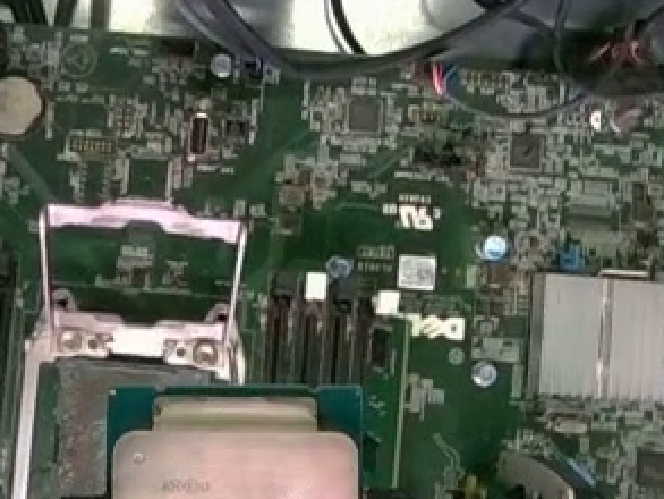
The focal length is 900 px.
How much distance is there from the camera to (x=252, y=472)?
15.6cm

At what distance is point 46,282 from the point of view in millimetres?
294

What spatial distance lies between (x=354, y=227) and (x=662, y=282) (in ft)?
0.360

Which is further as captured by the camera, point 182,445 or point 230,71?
point 230,71

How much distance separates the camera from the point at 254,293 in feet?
1.030

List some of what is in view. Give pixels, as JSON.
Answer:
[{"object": "cpu cover", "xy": [146, 218]}]

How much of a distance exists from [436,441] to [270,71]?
0.140 metres

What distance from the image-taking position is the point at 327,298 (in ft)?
1.019

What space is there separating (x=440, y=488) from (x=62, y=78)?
19.3cm

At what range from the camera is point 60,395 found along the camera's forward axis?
0.300 metres

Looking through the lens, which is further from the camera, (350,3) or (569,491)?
(350,3)

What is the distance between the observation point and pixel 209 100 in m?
0.306

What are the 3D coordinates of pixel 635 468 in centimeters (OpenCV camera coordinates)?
(10.3, 7.4, 33.8)

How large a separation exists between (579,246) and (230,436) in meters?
0.207

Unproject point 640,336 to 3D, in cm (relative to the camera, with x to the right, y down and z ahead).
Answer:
(10.3, 2.9, 32.9)

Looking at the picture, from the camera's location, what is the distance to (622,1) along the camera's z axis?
0.335m

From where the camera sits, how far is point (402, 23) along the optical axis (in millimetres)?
336

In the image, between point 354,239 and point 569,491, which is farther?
point 354,239
